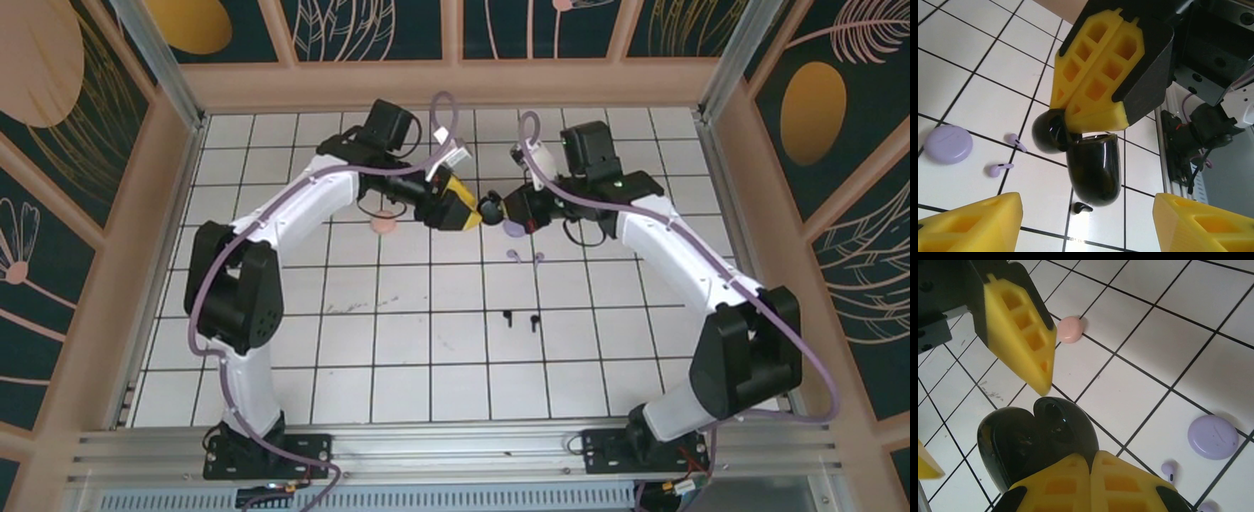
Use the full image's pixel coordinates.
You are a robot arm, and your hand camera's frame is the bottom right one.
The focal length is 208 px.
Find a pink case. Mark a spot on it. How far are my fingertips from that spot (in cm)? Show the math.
Where the fingertips would meet: pixel (1090, 464), depth ≈ 9.3 cm
Pink case: pixel (1071, 329), depth ≈ 34.8 cm
Ahead = object depth - fingertip depth = 34.8 - 9.3 = 25.5 cm
Right of the fingertips ≈ -2.6 cm
Down from the fingertips ≈ -13.3 cm
Distance = sqrt(ahead^2 + right^2 + down^2) = sqrt(25.5^2 + (-2.6)^2 + (-13.3)^2) = 28.9 cm
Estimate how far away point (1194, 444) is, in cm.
23.2
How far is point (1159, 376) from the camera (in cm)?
28.8
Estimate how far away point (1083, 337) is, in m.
0.355
